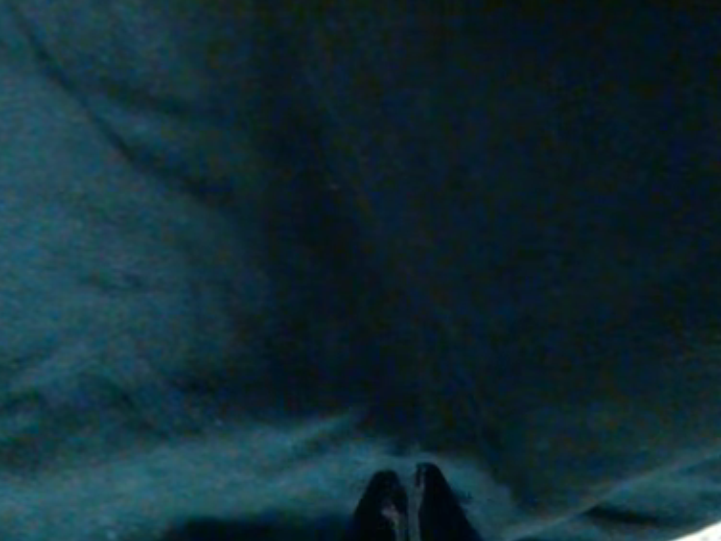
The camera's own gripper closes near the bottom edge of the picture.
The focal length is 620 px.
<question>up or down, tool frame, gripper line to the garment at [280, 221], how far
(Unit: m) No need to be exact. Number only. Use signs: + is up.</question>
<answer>0.04</answer>
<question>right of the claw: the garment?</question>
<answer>No.</answer>
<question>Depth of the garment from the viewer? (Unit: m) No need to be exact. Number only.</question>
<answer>0.10</answer>
